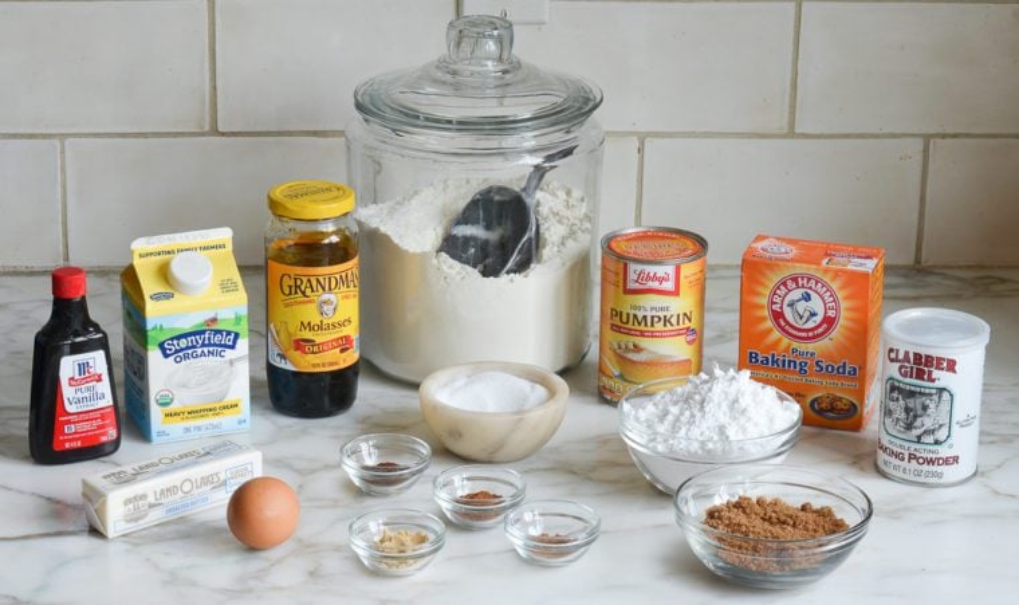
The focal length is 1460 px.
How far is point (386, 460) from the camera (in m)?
1.293
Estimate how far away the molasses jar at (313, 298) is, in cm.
136.2
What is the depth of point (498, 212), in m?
1.428
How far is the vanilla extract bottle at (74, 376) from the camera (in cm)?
126.8
